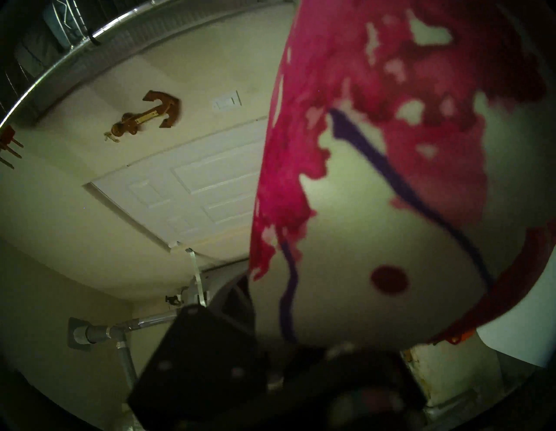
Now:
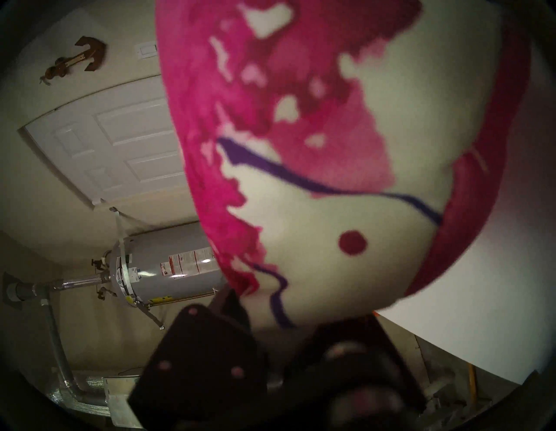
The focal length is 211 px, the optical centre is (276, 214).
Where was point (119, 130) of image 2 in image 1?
[197, 180]
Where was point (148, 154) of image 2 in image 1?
[224, 199]
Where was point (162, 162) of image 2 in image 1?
[236, 204]
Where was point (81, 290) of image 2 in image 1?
[155, 325]
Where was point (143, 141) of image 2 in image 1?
[220, 187]
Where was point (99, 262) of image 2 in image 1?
[173, 298]
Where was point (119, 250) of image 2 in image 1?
[196, 287]
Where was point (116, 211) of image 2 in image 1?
[192, 251]
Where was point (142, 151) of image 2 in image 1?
[218, 197]
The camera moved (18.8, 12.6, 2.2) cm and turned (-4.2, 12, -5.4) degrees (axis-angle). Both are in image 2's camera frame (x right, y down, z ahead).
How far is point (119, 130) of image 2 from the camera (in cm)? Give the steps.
Match in image 1: (197, 180)
Lens distortion: too large to triangulate
Depth ≈ 100.5 cm
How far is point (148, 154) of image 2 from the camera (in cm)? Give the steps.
Match in image 1: (224, 199)
Lens distortion: too large to triangulate
Depth ≈ 120.2 cm
